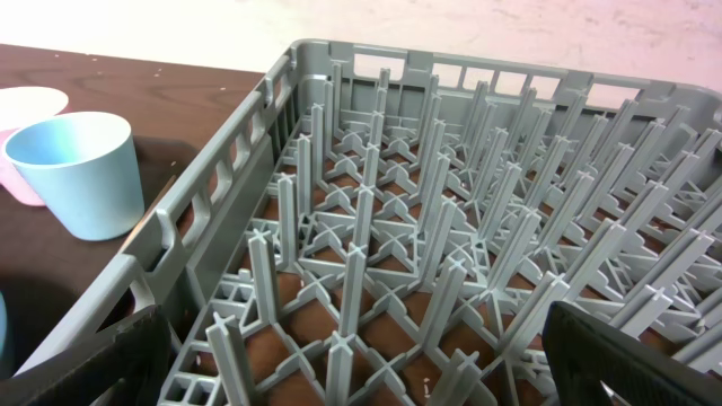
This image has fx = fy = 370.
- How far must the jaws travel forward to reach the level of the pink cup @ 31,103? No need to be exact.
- 10 in along the approach axis.
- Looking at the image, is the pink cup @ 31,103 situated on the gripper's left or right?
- It's left for the pink cup @ 31,103.
